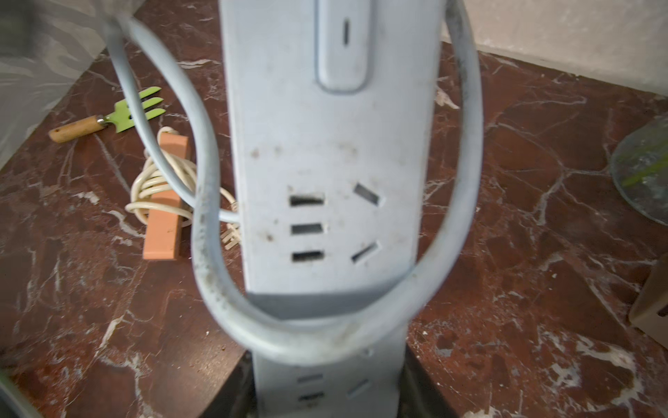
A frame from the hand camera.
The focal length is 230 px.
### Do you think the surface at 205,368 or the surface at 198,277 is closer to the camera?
surface at 198,277

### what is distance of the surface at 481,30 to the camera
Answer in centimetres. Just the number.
38.1

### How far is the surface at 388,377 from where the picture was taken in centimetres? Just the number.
7.0

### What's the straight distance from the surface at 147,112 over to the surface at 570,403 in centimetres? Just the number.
68.8

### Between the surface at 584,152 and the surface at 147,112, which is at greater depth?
surface at 147,112

